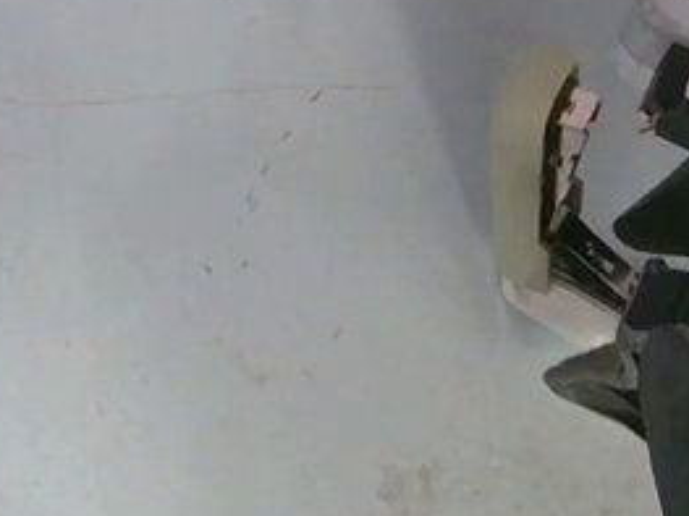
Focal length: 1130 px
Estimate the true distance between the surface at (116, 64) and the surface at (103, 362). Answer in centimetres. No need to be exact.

approx. 11 centimetres

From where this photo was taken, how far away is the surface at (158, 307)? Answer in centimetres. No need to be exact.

approx. 38 centimetres

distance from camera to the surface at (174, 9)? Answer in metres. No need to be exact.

approx. 0.41 metres

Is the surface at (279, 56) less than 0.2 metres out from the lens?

no

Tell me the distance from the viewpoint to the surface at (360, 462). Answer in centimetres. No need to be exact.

approx. 37 centimetres

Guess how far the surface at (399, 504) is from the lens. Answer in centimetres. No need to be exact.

approx. 37 centimetres

